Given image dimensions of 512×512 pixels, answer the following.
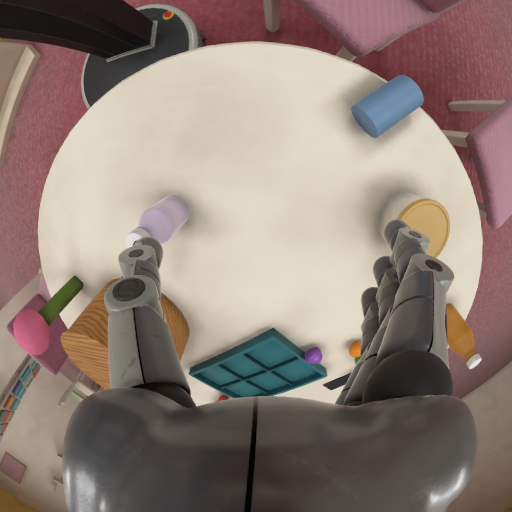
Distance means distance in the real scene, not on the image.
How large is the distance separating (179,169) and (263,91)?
17.6 centimetres

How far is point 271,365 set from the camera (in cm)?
54.5

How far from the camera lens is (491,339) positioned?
1.634m

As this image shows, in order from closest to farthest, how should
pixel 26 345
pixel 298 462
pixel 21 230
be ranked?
pixel 298 462, pixel 26 345, pixel 21 230

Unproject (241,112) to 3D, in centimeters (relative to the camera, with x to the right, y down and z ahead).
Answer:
(-2.1, -20.7, 27.6)

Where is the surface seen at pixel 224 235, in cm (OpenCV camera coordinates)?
(-5.4, -3.5, 37.7)

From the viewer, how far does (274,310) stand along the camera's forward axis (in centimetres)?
45.3

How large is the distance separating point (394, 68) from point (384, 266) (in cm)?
123.0

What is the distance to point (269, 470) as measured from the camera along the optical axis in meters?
0.018

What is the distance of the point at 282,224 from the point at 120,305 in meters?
0.301

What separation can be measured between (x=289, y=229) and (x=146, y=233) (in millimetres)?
220

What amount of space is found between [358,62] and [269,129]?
0.962 meters

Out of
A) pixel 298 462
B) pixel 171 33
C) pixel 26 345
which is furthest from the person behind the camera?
pixel 171 33

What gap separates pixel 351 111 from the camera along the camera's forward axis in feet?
0.829

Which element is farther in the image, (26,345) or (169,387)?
(26,345)

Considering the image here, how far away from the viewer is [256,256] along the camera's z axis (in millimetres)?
392

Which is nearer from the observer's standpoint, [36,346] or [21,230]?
[36,346]

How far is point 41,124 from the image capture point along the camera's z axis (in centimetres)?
85.5

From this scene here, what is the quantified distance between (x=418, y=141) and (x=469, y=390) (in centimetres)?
556.9

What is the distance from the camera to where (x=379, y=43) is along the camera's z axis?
1.118ft

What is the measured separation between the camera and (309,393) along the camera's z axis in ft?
2.101

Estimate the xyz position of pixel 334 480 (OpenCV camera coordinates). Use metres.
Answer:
(0.009, 0.027, 0.016)
